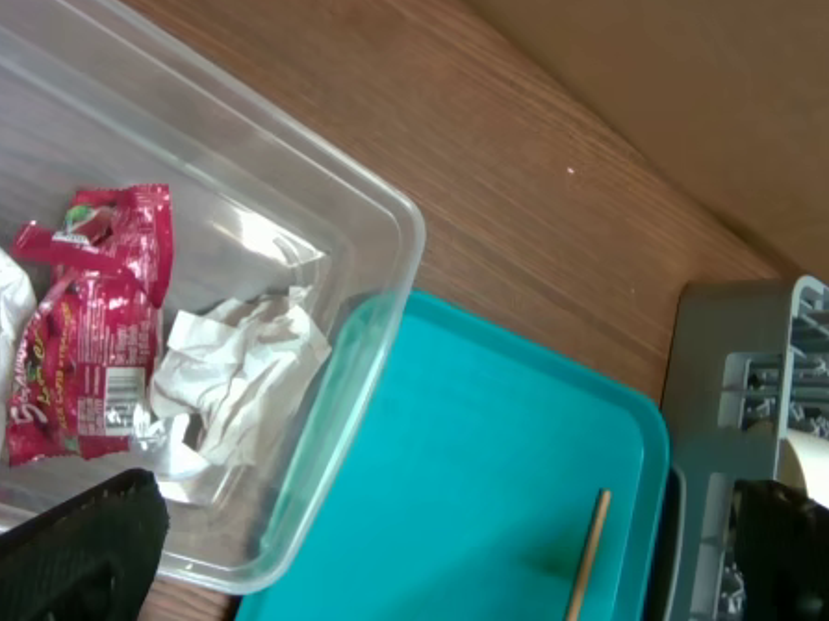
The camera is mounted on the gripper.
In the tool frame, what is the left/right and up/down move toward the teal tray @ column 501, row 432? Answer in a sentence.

To line the gripper up with the teal tray @ column 501, row 432 in its own frame, it should move 3.5 centimeters to the right and 20.7 centimeters down.

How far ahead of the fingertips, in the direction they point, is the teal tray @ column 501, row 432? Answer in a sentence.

The forward distance from the fingertips along the tool axis to the teal tray is 26.8 centimeters.

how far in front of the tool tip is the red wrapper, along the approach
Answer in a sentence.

In the gripper's forward direction, the gap from the tips to the red wrapper measures 17.3 centimeters.

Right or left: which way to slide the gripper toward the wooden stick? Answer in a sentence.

The lateral correction needed for the wooden stick is to the right.

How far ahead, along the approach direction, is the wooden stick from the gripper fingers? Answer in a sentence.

The forward offset of the wooden stick from the gripper's fingertips along the tool axis is 27.9 centimeters.

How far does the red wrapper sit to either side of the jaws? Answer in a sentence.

Measured sideways from the fingers, the position of the red wrapper is 17.3 centimeters to the left.

